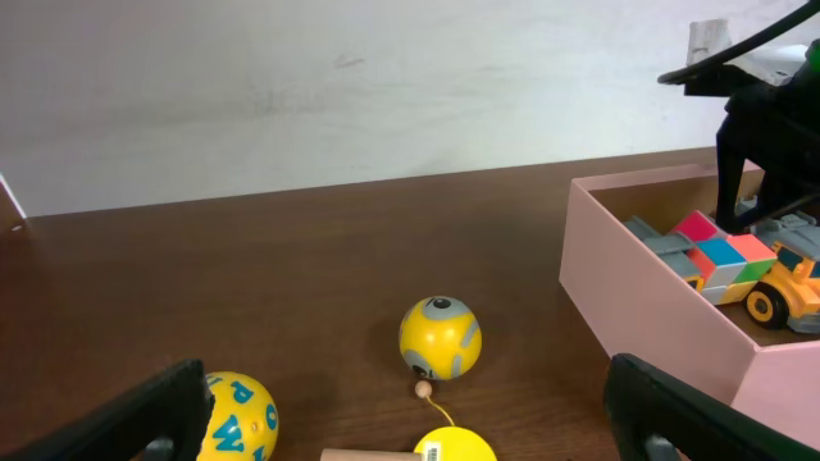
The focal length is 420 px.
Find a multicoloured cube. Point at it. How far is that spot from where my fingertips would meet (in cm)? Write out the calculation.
Where the fingertips would meet: pixel (407, 379), depth: about 9.5 cm
Multicoloured cube: pixel (715, 258), depth: about 29.4 cm
Ahead = object depth - fingertip depth = 29.4 - 9.5 = 19.9 cm
Right of the fingertips: about 21.8 cm
Down from the fingertips: about -1.5 cm
Total distance = sqrt(ahead^2 + right^2 + down^2) = sqrt(19.9^2 + 21.8^2 + (-1.5)^2) = 29.6 cm
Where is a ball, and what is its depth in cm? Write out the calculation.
Pixel: (440, 332)
Opposite edges: (440, 296), (440, 379)
Apparent span = 379 - 296 = 83 px
Real span: about 5.5 cm
Depth = focal length * real span / apparent span = 420 * 5.5 / 83 = 27.8 cm
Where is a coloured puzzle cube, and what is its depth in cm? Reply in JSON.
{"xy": [696, 226], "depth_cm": 32.4}
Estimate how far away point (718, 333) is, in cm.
19.7
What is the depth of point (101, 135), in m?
0.569
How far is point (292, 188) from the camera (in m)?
0.625
